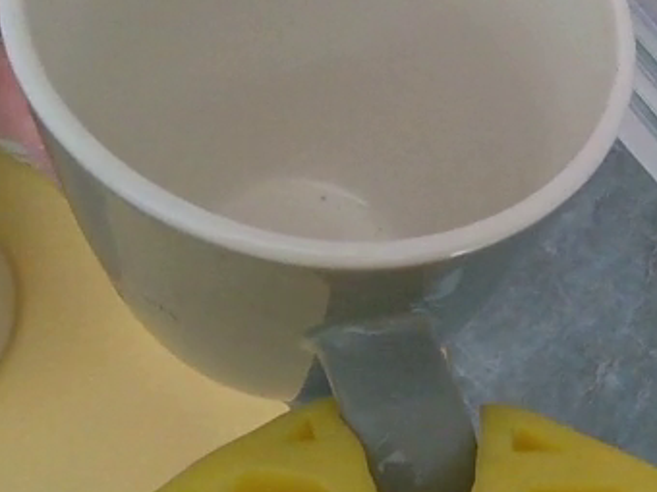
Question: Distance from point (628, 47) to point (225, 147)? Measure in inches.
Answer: 3 inches

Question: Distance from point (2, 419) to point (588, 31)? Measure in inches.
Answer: 11 inches

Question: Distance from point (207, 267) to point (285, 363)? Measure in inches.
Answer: 1 inch

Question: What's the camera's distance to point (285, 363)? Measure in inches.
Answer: 4 inches

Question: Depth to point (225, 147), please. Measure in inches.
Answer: 6 inches

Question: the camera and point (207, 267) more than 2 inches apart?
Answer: yes

